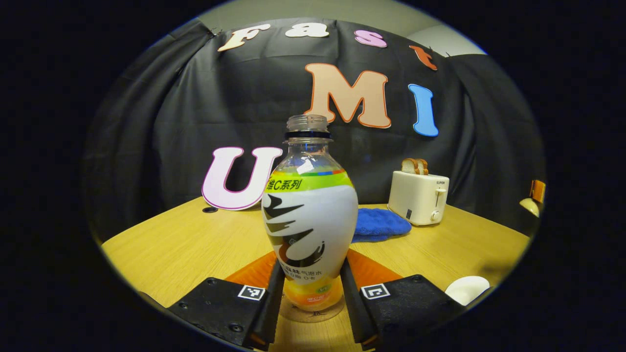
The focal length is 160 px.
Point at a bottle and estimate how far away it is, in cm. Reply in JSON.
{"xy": [309, 202], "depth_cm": 7.0}
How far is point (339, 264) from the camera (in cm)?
9.1
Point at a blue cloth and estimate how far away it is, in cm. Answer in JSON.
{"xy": [381, 224], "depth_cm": 32.4}
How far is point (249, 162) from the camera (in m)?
0.592
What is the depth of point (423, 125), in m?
0.541
